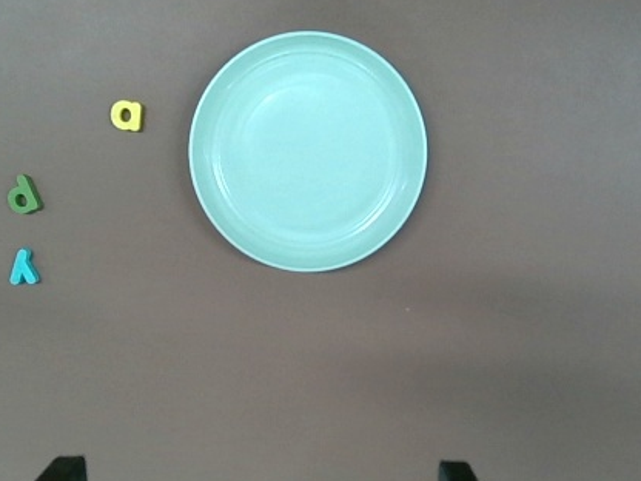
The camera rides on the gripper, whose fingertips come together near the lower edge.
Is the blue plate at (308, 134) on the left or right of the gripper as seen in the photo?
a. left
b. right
b
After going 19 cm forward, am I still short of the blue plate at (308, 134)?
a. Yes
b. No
a
